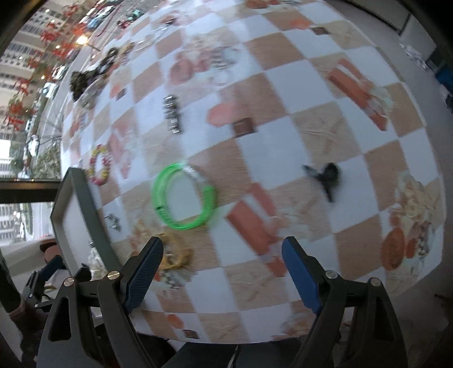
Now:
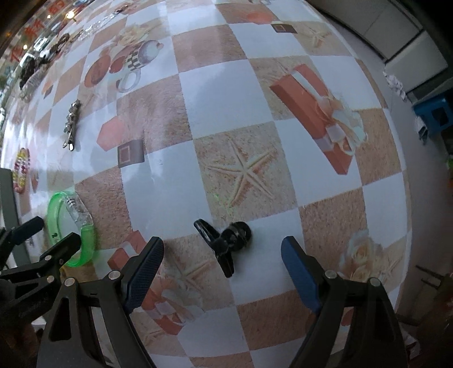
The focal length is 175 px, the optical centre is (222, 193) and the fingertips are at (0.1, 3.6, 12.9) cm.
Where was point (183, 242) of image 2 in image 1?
[293, 185]
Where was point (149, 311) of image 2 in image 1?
[263, 255]
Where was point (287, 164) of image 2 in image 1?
[350, 126]
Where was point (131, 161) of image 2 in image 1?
[246, 132]
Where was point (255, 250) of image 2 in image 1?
[342, 185]
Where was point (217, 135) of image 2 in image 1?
[303, 111]
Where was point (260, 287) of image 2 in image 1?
[348, 214]
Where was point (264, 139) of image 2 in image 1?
[332, 112]
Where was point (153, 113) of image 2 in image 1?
[254, 99]
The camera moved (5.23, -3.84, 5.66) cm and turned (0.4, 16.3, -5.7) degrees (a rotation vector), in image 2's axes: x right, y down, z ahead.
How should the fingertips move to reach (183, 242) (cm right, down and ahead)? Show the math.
Match in image 1: (293, 185)
Lens distortion: too large to triangulate
Depth by eye ≈ 12.2 cm
Right of the camera ≈ -2.9 cm
Down from the camera ≈ 3.6 cm
Offset = (right, down, depth) − fingertips = (-2.9, 3.6, 12.2) − (0.1, 3.6, 12.9) = (-3.0, 0.0, -0.7) cm
Between the fingers? maybe
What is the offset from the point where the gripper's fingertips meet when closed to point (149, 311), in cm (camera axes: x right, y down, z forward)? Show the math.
Match in image 1: (263, 255)
Lens distortion: too large to triangulate
Depth by eye ≈ 12.2 cm
Right of the camera ≈ -6.6 cm
Down from the camera ≈ 10.7 cm
Offset = (right, down, depth) − fingertips = (-6.6, 10.7, 12.2) − (0.1, 3.6, 12.9) = (-6.7, 7.1, -0.7) cm
Between the fingers? no
